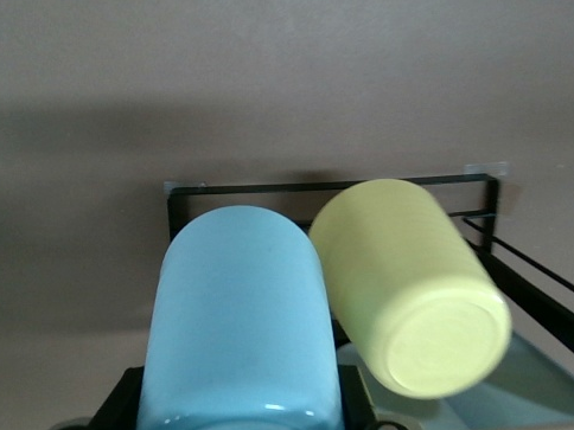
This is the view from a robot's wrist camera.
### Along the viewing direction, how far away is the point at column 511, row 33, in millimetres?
303 millimetres

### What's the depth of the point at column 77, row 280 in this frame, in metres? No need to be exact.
0.32 metres

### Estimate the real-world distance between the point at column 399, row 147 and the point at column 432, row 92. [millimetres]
41 millimetres

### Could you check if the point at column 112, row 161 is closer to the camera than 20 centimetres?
no

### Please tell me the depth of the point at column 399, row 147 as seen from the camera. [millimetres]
318 millimetres

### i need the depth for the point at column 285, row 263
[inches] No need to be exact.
6 inches

